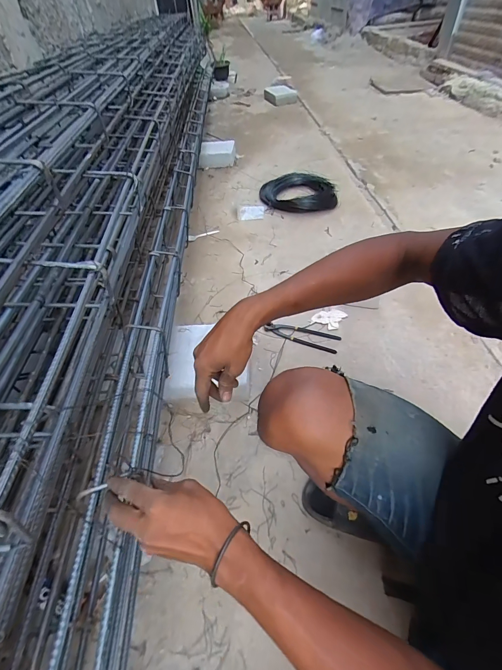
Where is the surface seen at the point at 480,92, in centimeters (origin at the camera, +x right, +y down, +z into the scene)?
(133.2, -140.6, 181.6)

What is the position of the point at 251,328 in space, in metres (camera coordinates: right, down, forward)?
(0.001, -0.009, 0.398)

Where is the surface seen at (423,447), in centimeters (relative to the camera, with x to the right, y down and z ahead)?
(18.6, 12.2, 33.7)

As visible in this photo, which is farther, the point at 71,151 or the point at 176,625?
the point at 71,151

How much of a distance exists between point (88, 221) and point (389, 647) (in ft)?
2.26

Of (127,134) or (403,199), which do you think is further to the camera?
(403,199)

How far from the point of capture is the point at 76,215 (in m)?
0.56

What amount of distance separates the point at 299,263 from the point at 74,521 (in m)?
0.93

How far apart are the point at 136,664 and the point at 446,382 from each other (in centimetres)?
78.8

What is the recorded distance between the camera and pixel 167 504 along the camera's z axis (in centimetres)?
30.6

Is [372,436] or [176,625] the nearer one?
[372,436]

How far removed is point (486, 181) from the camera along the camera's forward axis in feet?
4.32

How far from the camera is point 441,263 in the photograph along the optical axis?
12.95 inches

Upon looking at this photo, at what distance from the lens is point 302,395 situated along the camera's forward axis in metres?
0.31

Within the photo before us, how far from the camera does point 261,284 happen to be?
1037 millimetres

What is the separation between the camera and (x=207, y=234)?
1243 millimetres

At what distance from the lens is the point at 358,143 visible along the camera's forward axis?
1.79 meters

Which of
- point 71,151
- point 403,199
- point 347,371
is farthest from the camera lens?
point 403,199

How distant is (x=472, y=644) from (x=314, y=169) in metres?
1.61

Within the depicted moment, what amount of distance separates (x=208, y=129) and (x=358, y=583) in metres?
2.49

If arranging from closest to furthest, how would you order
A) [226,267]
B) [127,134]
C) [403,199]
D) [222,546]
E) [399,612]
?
[222,546] < [399,612] < [127,134] < [226,267] < [403,199]

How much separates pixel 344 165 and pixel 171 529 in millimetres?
1755

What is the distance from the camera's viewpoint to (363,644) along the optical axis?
0.825 ft
